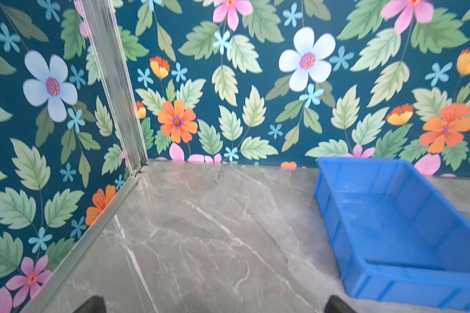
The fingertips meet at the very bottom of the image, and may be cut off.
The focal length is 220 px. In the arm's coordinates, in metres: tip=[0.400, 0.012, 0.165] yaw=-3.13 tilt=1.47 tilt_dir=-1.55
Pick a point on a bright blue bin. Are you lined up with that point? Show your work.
Bright blue bin: pixel (413, 254)
Going straight down, the gripper lands: below the picture
Error right in the picture ~ 0.246 m
Error up in the picture ~ 0.139 m
Picture right, in the arm's axes = (cos(yaw), sin(yaw)) = (cos(-3.13), sin(-3.13)) = (-1.000, -0.012)
Picture up, in the arm's axes = (-sin(yaw), cos(yaw)) = (0.012, -1.000)
Move = error right * picture right + error up * picture up = 0.246 * (-1.000, -0.012) + 0.139 * (0.012, -1.000) = (-0.244, -0.142) m
Goal = tip + move = (0.400, 0.012) + (-0.244, -0.142) = (0.156, -0.130) m
Distance to move = sqrt((-0.244)**2 + (-0.142)**2) = 0.282 m
Lined up (within 0.02 m)? 0.282 >= 0.02, so no
